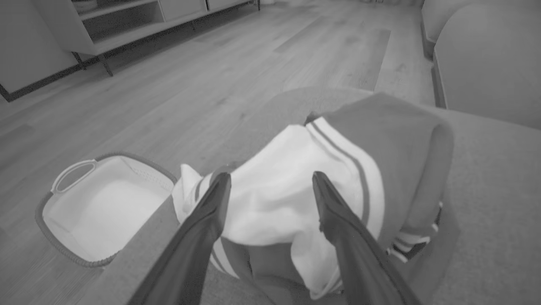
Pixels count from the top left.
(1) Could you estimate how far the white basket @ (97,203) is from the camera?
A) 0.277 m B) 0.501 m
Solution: B) 0.501 m
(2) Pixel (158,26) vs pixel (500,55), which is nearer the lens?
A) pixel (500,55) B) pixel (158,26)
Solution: A) pixel (500,55)
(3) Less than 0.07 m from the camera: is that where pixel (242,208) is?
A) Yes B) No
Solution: B) No
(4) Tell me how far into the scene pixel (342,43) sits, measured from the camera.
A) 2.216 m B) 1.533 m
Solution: B) 1.533 m
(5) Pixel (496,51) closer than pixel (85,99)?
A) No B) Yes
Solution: B) Yes
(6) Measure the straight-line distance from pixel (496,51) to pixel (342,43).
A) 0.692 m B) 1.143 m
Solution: B) 1.143 m
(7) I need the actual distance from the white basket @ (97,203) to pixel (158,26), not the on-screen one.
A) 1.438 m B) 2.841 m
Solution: A) 1.438 m
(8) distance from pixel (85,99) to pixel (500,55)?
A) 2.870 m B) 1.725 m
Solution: B) 1.725 m
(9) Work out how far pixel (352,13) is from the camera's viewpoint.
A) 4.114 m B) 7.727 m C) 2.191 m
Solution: C) 2.191 m
